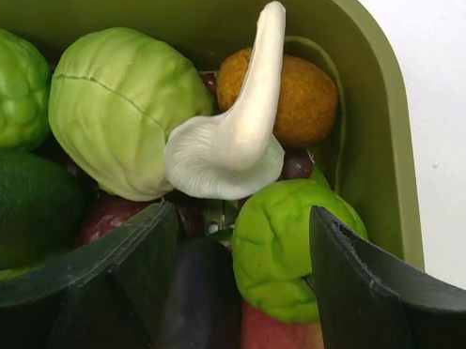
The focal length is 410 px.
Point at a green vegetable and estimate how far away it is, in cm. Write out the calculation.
Position in the image: (271, 225)
Opposite edges: (255, 305), (325, 187)
Apparent size = sqrt((325 - 255)^2 + (305 - 187)^2) = 137 px
Physical size: about 6.4 cm
Distance = focal length * physical size / apparent size = 410 * 6.4 / 137 = 19.2 cm
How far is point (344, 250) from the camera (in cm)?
9.6
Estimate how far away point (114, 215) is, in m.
0.230
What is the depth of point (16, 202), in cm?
17.7
